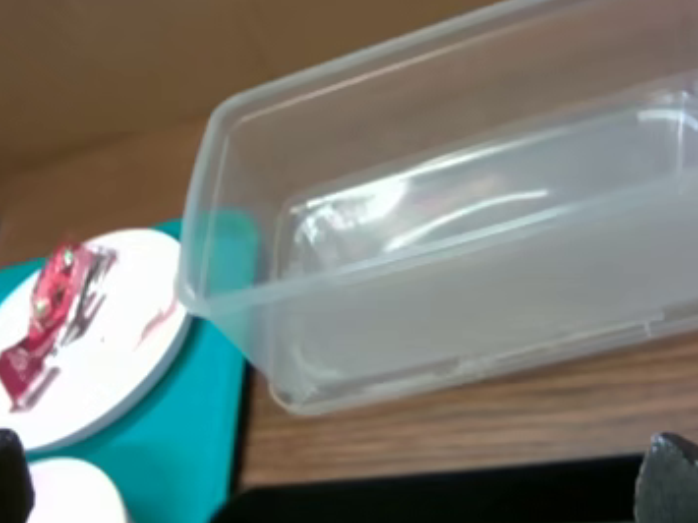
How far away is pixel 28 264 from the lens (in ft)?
1.751

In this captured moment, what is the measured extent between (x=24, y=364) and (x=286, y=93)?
0.250 metres

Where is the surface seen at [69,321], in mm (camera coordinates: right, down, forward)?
(-199, 43, 451)

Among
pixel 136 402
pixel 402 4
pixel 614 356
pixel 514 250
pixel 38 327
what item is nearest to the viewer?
pixel 514 250

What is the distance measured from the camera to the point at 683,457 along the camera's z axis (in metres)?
0.086

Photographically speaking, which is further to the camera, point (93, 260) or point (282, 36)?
point (282, 36)

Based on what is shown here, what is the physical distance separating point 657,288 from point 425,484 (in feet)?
0.469

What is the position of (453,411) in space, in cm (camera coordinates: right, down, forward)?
(5.3, 7.6, 33.1)

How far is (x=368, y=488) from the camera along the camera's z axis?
277 mm

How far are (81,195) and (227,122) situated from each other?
0.291 metres

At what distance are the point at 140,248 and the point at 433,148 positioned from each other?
0.763 feet

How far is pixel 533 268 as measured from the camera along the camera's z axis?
0.278 metres

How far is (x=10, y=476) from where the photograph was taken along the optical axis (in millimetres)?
90

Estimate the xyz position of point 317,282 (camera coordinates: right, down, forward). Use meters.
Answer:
(-0.014, 0.009, 0.279)

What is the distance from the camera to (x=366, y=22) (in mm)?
576

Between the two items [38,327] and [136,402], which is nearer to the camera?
[136,402]

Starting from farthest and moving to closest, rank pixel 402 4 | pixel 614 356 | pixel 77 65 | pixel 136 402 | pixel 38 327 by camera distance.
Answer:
pixel 77 65, pixel 402 4, pixel 38 327, pixel 136 402, pixel 614 356

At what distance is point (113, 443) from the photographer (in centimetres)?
38.9

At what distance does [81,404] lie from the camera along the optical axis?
415 mm

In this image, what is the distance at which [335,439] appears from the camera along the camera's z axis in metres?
0.344

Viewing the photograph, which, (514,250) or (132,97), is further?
(132,97)

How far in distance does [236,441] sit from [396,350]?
0.355ft

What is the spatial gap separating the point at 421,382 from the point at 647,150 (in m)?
0.207
